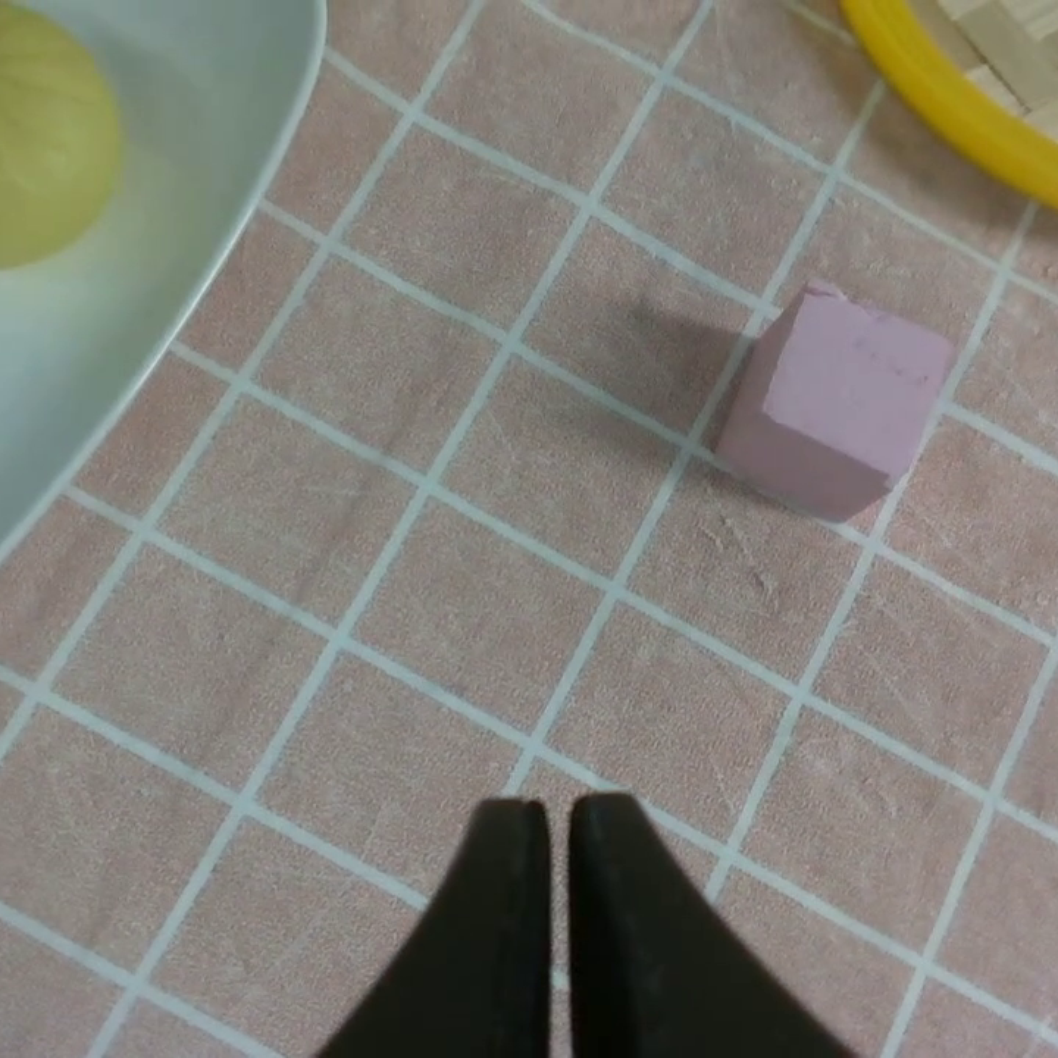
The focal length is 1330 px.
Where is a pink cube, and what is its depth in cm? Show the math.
Location: (839, 391)
Edge pixels: (788, 503), (875, 311)
Size in pixels = sqrt((875 - 788)**2 + (503 - 311)**2) = 211 px
Real size ~ 4.7 cm
Distance from the camera = focal length * real size / size in pixels = 1330 * 4.7 / 211 = 29.6 cm
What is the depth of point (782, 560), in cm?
31.1
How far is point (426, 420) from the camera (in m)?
0.31
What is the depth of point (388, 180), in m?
0.32
